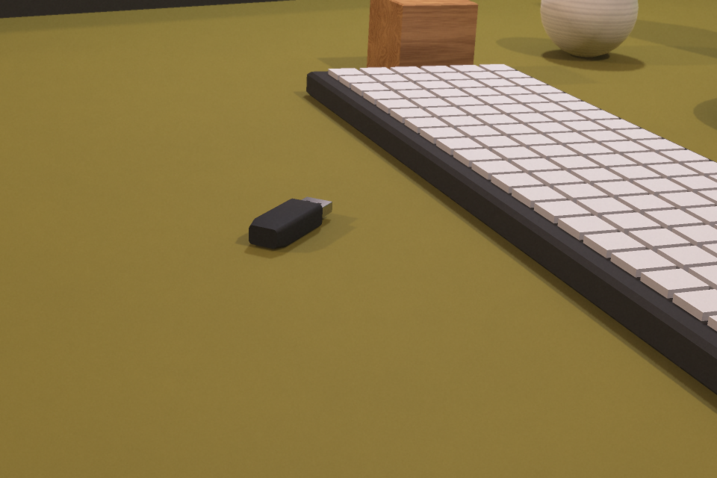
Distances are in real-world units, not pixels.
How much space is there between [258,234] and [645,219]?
0.148m

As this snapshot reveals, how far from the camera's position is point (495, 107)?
0.631 metres

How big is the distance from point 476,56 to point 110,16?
0.278 m

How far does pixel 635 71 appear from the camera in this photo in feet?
2.692

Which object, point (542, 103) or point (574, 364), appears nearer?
point (574, 364)

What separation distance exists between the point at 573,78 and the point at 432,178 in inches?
10.82

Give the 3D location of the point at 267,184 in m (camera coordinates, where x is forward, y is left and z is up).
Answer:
(0.543, 0.040, 0.024)

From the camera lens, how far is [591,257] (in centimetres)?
43.5

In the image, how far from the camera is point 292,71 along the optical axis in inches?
30.16

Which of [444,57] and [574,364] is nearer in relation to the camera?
[574,364]

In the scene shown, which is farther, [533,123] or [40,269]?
[533,123]

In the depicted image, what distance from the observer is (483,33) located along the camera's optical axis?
924 millimetres

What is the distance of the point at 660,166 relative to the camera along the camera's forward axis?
54.0 centimetres

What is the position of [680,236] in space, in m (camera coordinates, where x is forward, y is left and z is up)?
(0.456, -0.120, 0.001)

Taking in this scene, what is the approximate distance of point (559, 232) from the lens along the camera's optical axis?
458mm

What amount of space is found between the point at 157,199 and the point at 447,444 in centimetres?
22.6

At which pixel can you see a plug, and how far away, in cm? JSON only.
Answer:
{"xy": [288, 222], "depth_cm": 46.7}

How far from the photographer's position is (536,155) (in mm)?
546
